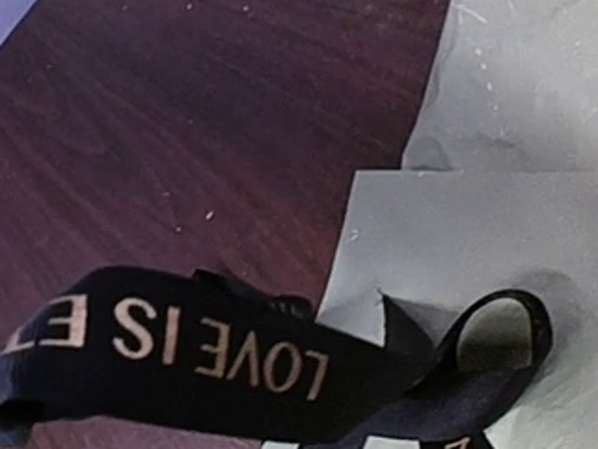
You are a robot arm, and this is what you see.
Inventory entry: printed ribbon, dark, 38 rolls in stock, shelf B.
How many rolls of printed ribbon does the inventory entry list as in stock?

The entry lists 38 rolls in stock.

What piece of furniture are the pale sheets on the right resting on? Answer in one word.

Table

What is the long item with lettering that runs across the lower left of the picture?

It is a dark ribbon or strap with pale printed letters.

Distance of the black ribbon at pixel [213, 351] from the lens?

4 inches

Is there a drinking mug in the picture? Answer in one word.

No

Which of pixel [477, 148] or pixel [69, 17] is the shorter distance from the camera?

Pixel [477, 148]

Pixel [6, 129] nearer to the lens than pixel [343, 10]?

No

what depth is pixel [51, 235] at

16 inches

